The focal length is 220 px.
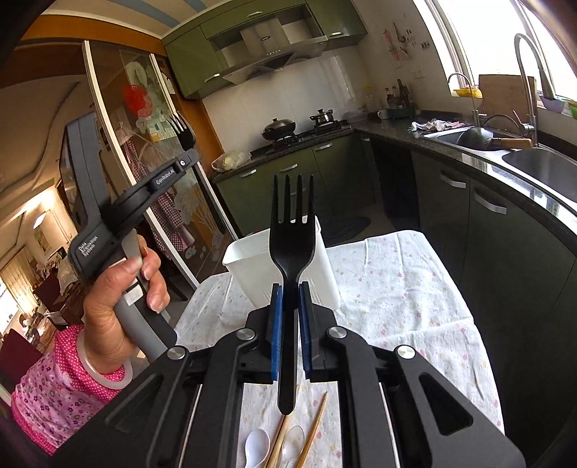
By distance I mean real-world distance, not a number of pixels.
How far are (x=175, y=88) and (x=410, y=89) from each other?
81.26 inches

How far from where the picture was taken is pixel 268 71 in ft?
5.74

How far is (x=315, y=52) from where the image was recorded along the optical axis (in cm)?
152.6

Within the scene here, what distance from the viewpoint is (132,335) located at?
0.14 m

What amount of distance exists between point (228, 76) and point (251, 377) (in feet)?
6.89

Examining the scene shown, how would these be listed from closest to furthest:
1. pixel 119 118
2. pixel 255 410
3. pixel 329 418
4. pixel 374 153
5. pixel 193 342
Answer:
pixel 329 418, pixel 255 410, pixel 193 342, pixel 119 118, pixel 374 153

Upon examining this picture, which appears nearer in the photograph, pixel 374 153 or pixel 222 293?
pixel 222 293

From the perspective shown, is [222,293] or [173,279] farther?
[173,279]

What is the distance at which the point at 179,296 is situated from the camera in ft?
6.11

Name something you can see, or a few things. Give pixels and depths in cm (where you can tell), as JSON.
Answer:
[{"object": "floral tablecloth", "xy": [397, 288], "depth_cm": 35.7}, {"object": "white spoon", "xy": [257, 443]}]

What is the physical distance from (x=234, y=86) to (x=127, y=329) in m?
2.43

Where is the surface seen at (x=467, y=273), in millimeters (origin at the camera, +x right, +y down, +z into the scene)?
(625, 124, 570)

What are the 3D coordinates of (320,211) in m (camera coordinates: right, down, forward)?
(0.307, -0.241, 2.016)

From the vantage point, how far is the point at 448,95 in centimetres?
90.1

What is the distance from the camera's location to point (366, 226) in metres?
1.84

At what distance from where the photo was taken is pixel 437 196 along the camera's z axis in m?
0.69

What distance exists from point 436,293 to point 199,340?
0.48 m

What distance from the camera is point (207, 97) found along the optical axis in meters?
1.93
